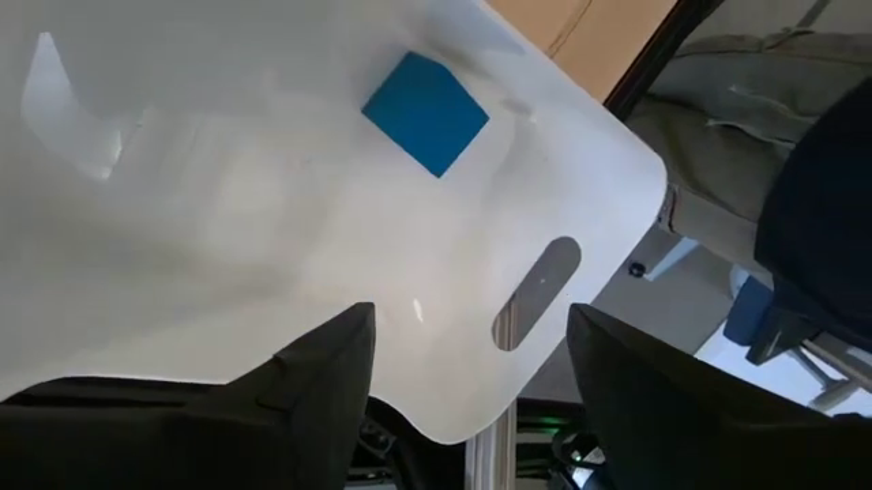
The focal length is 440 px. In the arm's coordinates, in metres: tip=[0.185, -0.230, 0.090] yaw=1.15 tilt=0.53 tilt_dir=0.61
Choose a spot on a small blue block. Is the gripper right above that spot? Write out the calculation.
Small blue block: at (423, 108)
Spot straight below the gripper: (354, 169)
Offset right in the picture ≈ 0.025 m
Offset up in the picture ≈ 0.025 m
Picture right, in the arm's axes = (cos(yaw), sin(yaw)) = (cos(1.15), sin(1.15)) = (0.408, 0.913)
Picture up, in the arm's axes = (-sin(yaw), cos(yaw)) = (-0.913, 0.408)
Move = offset right × picture right + offset up × picture up = 0.025 × (0.408, 0.913) + 0.025 × (-0.913, 0.408) = (-0.013, 0.033) m
Goal = tip + move = (0.185, -0.230) + (-0.013, 0.033) = (0.172, -0.197) m
Distance to move = √((-0.013)² + 0.033²) = 0.035 m
Lined up (within 0.02 m)? 0.035 ≥ 0.02, so no
